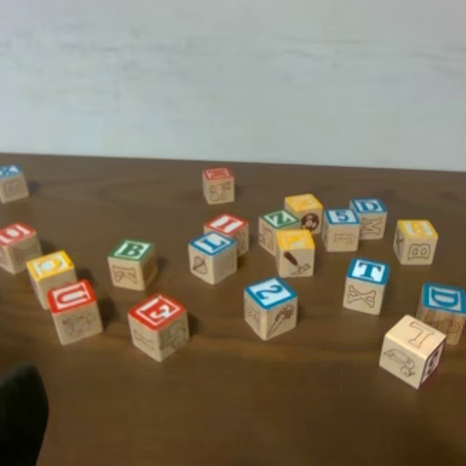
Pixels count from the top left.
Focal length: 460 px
Operator: Which is farther from the gripper's fingertips, the yellow-topped cube at pixel (294, 240) or the red-lettered cube at pixel (157, 317)?
Robot: the yellow-topped cube
Operator: In relation to the red-lettered cube at pixel (157, 317), is the blue-lettered cube at pixel (271, 299) right or left in the image?
Robot: right
Operator: Suppose the gripper extends 41 cm forward. Do the fingertips end up beyond the point level with the blue-lettered cube at pixel (271, 299)? Return a boolean.
Robot: true
